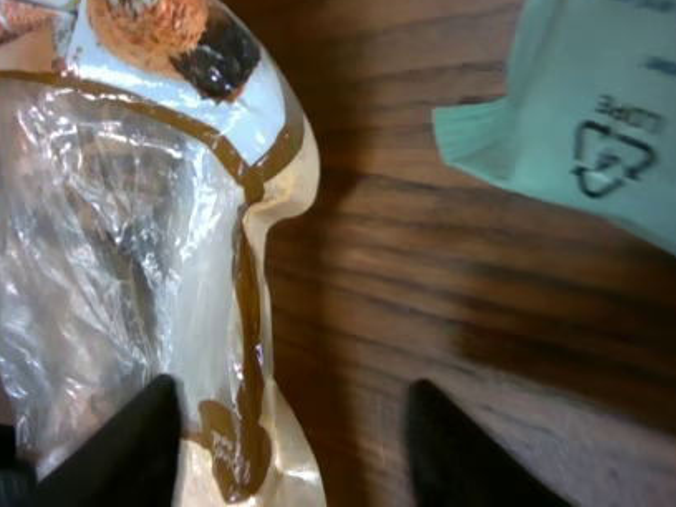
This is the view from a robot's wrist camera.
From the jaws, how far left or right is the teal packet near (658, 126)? right by 4 centimetres
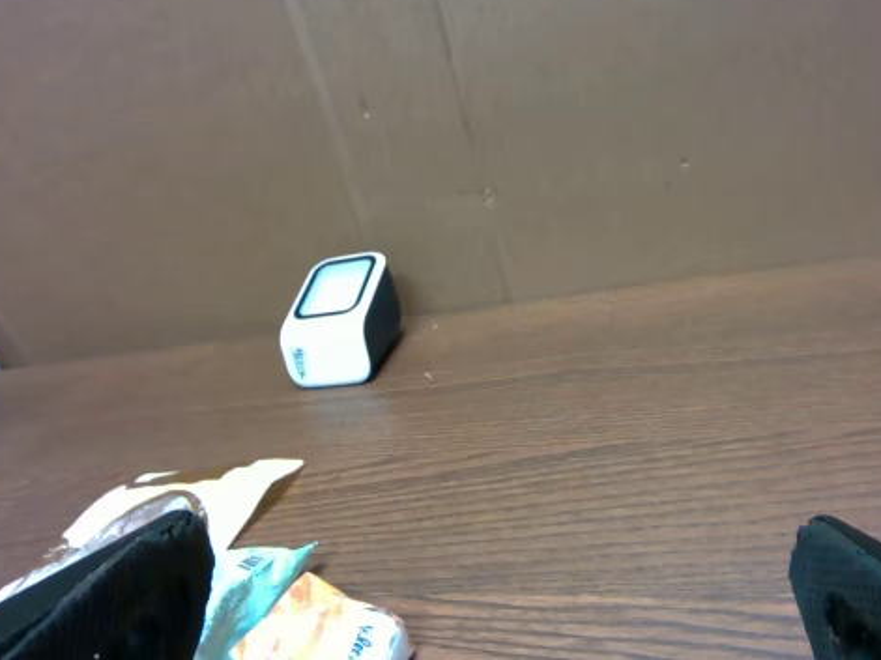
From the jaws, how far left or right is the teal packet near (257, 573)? left by 14 centimetres
